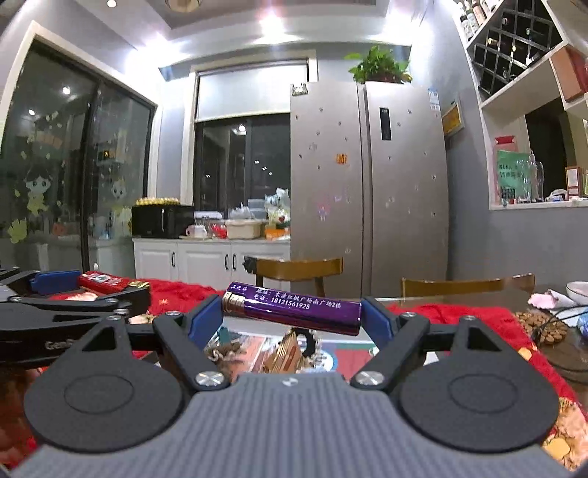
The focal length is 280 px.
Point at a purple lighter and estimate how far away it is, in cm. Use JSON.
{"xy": [250, 301], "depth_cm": 13.9}
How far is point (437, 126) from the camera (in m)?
1.366
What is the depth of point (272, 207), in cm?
212.4
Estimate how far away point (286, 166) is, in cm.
230.2
